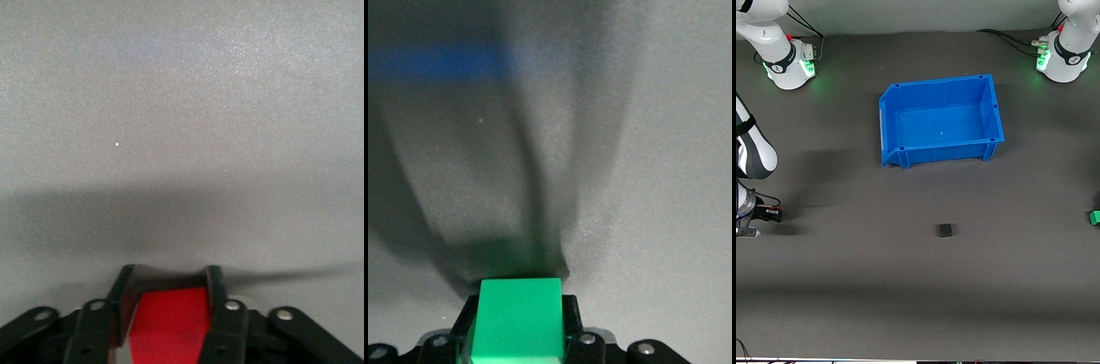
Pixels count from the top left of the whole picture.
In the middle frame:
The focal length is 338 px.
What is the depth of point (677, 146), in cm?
11.0
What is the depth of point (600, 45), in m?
0.085
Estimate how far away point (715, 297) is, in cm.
18.4
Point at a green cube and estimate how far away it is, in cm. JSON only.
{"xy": [519, 333], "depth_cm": 13.1}
